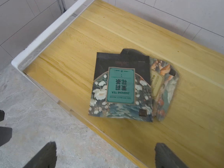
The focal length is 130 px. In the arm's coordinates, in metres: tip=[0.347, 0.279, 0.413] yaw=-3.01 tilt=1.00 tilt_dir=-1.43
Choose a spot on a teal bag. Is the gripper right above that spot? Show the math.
Teal bag: at (120, 85)
Where the gripper would land: (107, 155)
Offset right in the picture ≈ 0.020 m
Offset up in the picture ≈ 0.072 m
Picture right, in the arm's axes = (cos(yaw), sin(yaw)) = (cos(-3.01), sin(-3.01)) = (-0.991, -0.131)
Picture up, in the arm's axes = (-sin(yaw), cos(yaw)) = (0.131, -0.991)
Move = offset right · picture right + offset up · picture up = 0.020 · (-0.991, -0.131) + 0.072 · (0.131, -0.991) = (-0.010, -0.074) m
Goal = tip + move = (0.347, 0.279) + (-0.010, -0.074) = (0.337, 0.205) m
Distance to move = √((-0.010)² + (-0.074)²) = 0.075 m
Lined up (within 0.02 m)? 0.075 ≥ 0.02, so no
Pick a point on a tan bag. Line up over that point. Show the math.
Tan bag: at (163, 88)
Where the gripper would land: (107, 155)
Offset right in the picture ≈ 0.079 m
Offset up in the picture ≈ 0.070 m
Picture right, in the arm's axes = (cos(yaw), sin(yaw)) = (cos(-3.01), sin(-3.01)) = (-0.991, -0.131)
Picture up, in the arm's axes = (-sin(yaw), cos(yaw)) = (0.131, -0.991)
Move = offset right · picture right + offset up · picture up = 0.079 · (-0.991, -0.131) + 0.070 · (0.131, -0.991) = (-0.069, -0.080) m
Goal = tip + move = (0.347, 0.279) + (-0.069, -0.080) = (0.278, 0.199) m
Distance to move = √((-0.069)² + (-0.080)²) = 0.106 m
Already lined up (within 0.02 m)? 0.106 ≥ 0.02, so no
